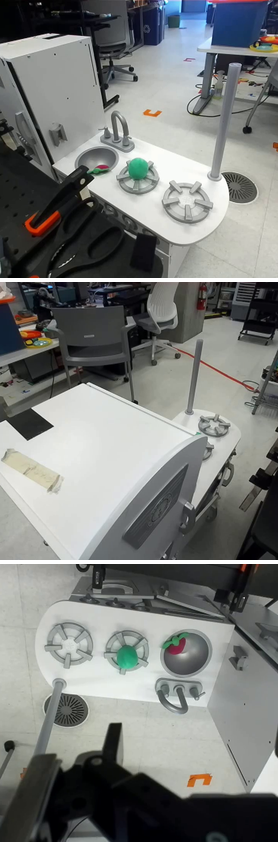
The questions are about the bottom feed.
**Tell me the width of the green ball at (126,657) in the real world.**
6.4 cm

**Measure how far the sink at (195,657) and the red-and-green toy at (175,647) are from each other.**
7.6 cm

